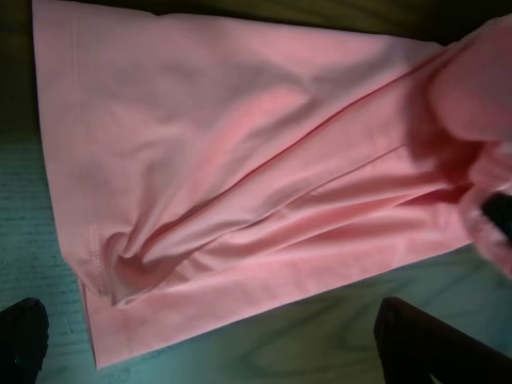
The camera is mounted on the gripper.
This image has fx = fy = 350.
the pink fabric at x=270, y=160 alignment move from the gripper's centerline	Right 3.8 cm, up 0.0 cm.
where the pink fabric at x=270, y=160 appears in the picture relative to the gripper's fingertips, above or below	Above.
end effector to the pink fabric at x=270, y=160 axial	11.9 cm.
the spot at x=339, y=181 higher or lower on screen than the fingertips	Higher.
